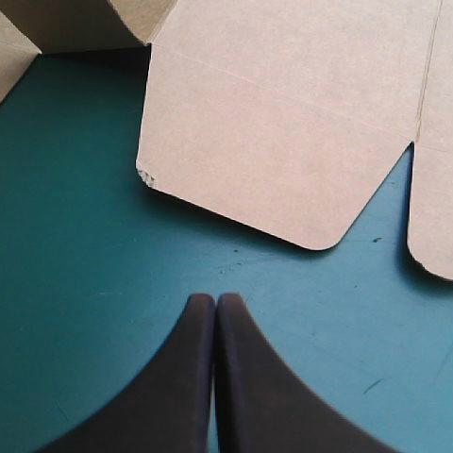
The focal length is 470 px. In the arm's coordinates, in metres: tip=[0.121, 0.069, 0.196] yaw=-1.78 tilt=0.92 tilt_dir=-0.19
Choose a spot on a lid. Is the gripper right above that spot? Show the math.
Lid: pixel (286, 142)
Spot straight below the gripper: (217, 402)
Gap right in the image ≈ 0.044 m
Gap up in the image ≈ 0.154 m
Image right, in the arm's axes = (cos(yaw), sin(yaw)) = (cos(-1.78), sin(-1.78)) = (-0.208, -0.978)
Image up, in the arm's axes = (-sin(yaw), cos(yaw)) = (0.978, -0.208)
Move = gap right × image right + gap up × image up = 0.044 × (-0.208, -0.978) + 0.154 × (0.978, -0.208) = (0.141, -0.075) m
New position = tip + move = (0.121, 0.069) + (0.141, -0.075) = (0.262, -0.006) m
Distance to move = √(0.141² + (-0.075)²) = 0.160 m
Lined up (within 0.02 m)? 0.160 ≥ 0.02, so no
